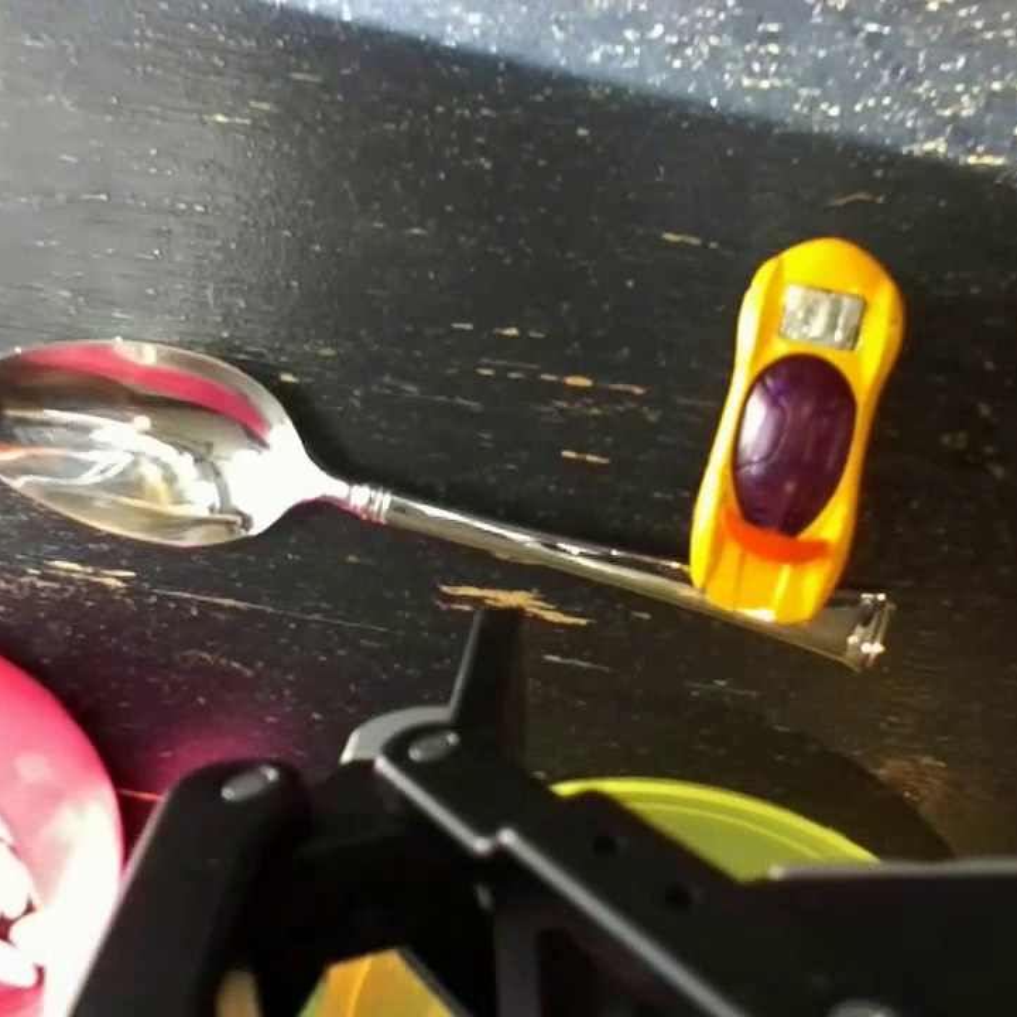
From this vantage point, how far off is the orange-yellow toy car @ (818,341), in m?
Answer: 0.196 m
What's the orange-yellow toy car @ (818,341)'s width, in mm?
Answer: 28 mm
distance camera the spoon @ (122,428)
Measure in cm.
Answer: 20.6 cm
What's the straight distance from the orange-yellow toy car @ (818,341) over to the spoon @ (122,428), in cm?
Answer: 13.8 cm
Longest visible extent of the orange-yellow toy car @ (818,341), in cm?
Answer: 7.4 cm
